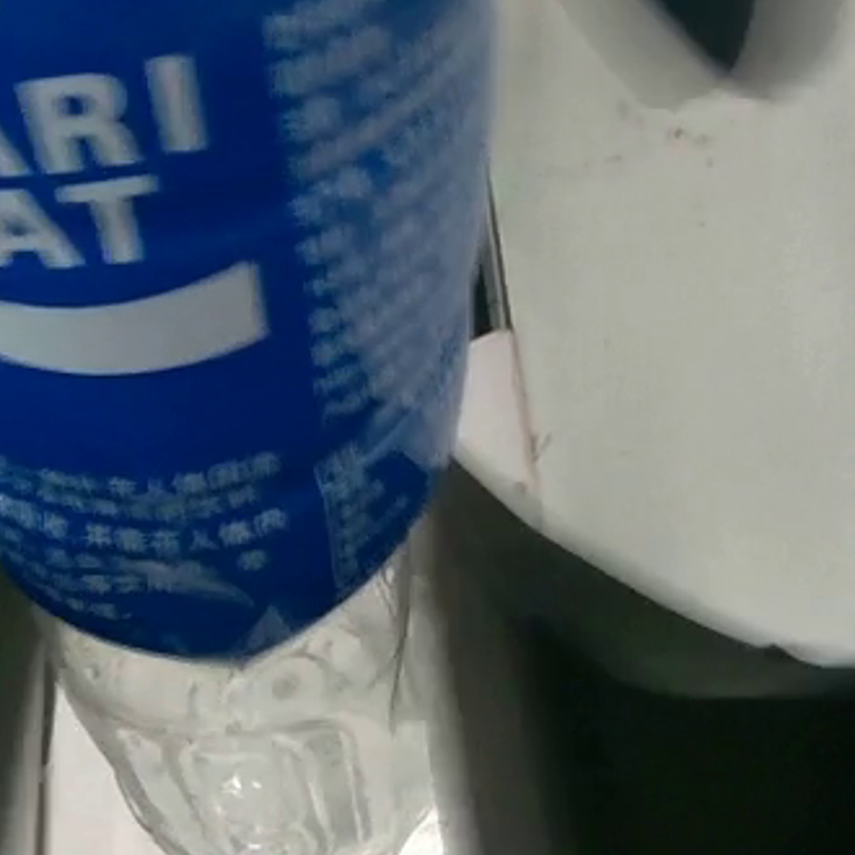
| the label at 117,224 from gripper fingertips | 3.4 inches. |
